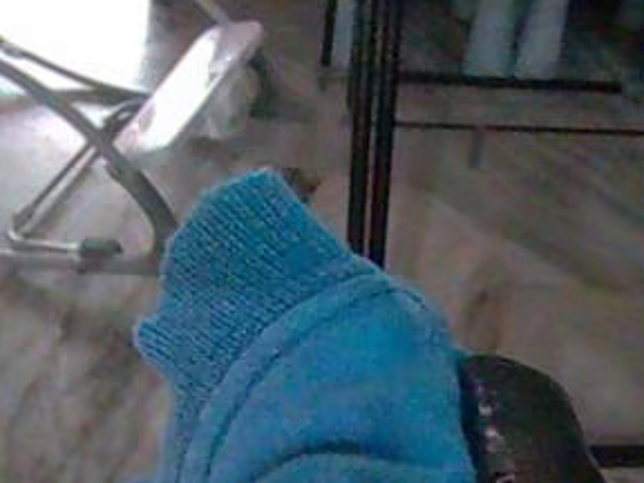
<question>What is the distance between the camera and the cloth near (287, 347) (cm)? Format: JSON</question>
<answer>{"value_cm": 8.1}</answer>
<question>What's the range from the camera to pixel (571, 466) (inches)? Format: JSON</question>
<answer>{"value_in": 2.6}</answer>
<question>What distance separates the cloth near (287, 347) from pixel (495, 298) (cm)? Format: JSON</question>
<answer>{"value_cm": 106.8}</answer>
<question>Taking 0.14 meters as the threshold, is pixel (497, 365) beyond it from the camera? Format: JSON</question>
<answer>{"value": false}</answer>
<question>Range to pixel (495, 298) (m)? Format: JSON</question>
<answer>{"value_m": 1.125}</answer>
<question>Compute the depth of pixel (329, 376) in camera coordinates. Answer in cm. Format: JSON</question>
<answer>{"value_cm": 7.4}</answer>
